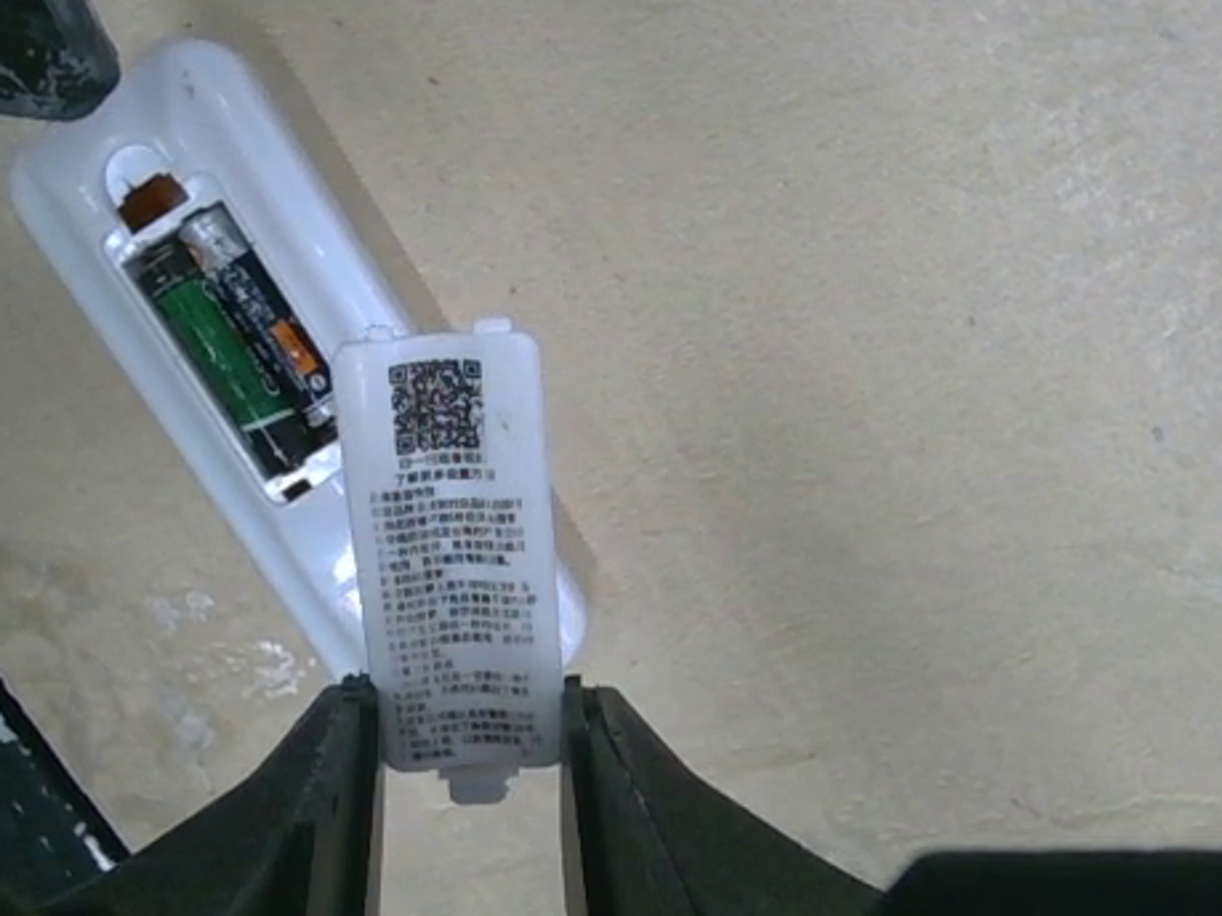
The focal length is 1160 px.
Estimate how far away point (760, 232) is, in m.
0.21
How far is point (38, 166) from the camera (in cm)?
19.8
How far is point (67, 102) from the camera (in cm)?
16.0
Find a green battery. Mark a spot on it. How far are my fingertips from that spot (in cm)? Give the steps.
Where the fingertips would meet: at (478, 676), depth: about 14.8 cm
Green battery: at (248, 390), depth: about 20.4 cm
Ahead = object depth - fingertip depth = 20.4 - 14.8 = 5.6 cm
Right of the fingertips: about -4.1 cm
Down from the fingertips: about -4.0 cm
Distance = sqrt(ahead^2 + right^2 + down^2) = sqrt(5.6^2 + (-4.1)^2 + (-4.0)^2) = 8.0 cm
